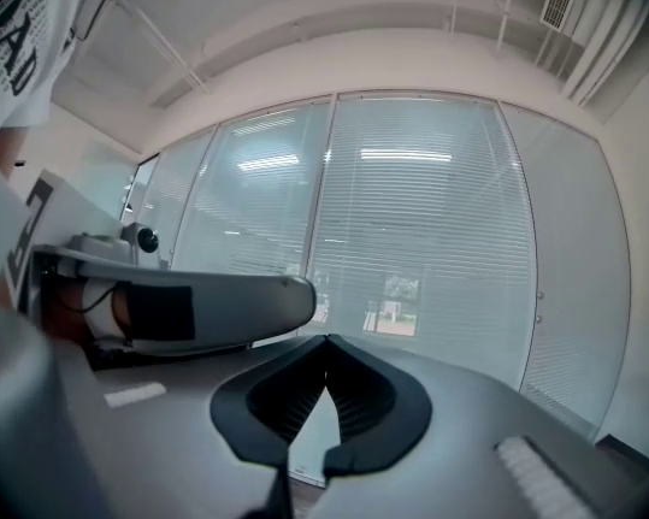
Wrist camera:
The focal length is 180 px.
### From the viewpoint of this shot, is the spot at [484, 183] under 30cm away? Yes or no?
No.

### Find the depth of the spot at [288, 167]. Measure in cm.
108.0cm.

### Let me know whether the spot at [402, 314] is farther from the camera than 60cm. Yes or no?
Yes.

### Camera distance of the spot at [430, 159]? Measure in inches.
32.6in.

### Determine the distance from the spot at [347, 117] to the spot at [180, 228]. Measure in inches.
64.0in.

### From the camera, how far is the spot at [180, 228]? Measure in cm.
135.3cm.

